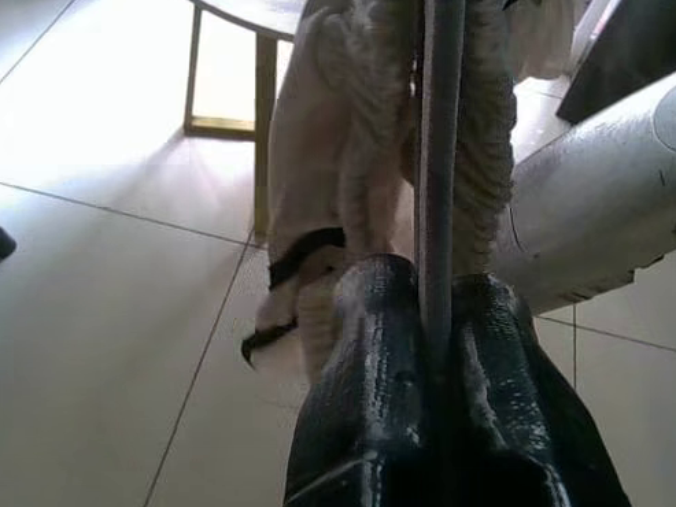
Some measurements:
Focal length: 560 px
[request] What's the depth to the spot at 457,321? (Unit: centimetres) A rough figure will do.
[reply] ~8cm
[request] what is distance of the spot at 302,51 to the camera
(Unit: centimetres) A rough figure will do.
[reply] ~13cm
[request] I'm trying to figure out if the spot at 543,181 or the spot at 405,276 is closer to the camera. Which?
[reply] The spot at 405,276
